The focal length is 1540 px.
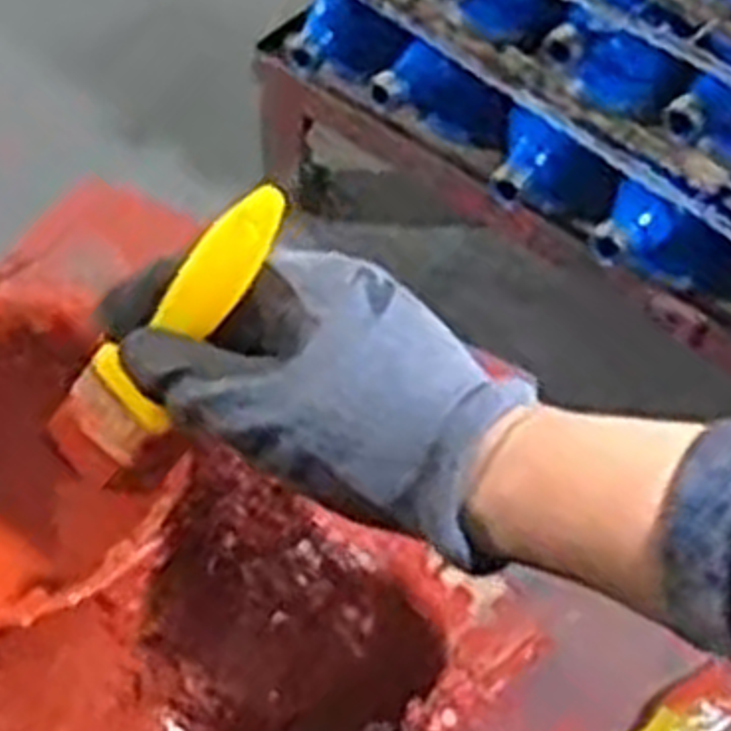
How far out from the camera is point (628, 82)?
97.1 cm

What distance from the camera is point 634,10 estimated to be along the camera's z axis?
0.917 m

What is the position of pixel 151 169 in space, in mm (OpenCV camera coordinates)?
(-187, -171, 1338)

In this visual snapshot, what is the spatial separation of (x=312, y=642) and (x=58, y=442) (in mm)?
120

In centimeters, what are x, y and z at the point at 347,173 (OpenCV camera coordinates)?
(-1.5, -15.8, 126.4)

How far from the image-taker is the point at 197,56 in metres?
1.461

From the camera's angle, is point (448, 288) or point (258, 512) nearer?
point (258, 512)

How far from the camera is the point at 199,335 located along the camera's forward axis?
49.7 centimetres

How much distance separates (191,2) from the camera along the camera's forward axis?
1.525 m

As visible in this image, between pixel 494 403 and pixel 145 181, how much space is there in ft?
2.992

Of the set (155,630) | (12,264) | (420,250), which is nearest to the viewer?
(155,630)

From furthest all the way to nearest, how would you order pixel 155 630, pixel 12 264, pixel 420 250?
pixel 420 250
pixel 12 264
pixel 155 630

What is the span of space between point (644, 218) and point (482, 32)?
0.562ft

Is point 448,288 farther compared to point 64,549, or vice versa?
point 448,288

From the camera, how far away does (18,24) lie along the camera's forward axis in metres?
1.529

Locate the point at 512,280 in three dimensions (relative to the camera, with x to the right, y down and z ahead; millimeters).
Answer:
(118, -69, 1246)

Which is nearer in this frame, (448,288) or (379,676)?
(379,676)

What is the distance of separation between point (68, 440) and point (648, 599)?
0.229 meters

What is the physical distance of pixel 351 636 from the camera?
59.0 cm

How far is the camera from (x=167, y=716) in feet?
1.844

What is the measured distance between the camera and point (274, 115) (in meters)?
1.305

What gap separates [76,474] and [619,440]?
0.215m

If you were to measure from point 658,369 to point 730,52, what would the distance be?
36.3 cm
